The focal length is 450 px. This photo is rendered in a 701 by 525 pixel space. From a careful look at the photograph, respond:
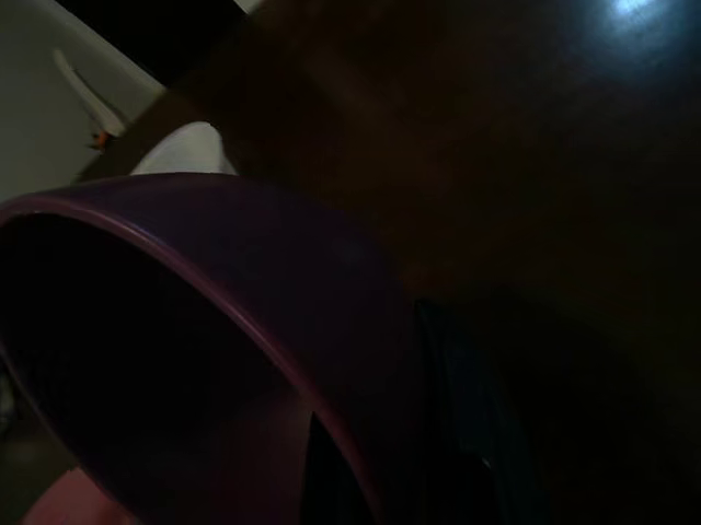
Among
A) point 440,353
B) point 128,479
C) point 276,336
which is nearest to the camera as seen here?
point 276,336

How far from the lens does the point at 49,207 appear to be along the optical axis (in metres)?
0.068

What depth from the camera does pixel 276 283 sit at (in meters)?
0.064

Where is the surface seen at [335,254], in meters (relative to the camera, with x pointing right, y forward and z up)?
(-0.003, 0.076, 0.001)

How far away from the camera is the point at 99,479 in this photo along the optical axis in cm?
11.8

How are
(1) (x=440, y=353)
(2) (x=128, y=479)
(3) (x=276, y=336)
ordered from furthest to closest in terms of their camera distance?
(2) (x=128, y=479), (1) (x=440, y=353), (3) (x=276, y=336)

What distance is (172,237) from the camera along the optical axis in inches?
2.39

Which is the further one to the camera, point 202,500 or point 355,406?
point 202,500

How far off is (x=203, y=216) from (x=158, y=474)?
9.8 centimetres

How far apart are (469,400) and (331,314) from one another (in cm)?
2.6

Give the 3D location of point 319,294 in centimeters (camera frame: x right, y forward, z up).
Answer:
(-0.5, 6.7, -0.5)

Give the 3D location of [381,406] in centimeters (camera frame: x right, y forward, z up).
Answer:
(0.5, 6.5, -2.1)

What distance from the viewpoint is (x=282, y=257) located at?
0.069 m

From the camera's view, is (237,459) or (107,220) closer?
(107,220)

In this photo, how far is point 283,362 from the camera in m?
0.057

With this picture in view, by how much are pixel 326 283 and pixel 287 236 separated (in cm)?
1.0

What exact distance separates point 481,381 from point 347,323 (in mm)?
25

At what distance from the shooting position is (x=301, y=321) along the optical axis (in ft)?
0.203

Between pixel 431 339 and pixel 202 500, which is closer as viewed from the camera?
pixel 431 339

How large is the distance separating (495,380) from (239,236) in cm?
4.8

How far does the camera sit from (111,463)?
0.121 meters

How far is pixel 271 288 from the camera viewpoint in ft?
0.205

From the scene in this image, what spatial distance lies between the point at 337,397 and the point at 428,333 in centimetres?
3.2
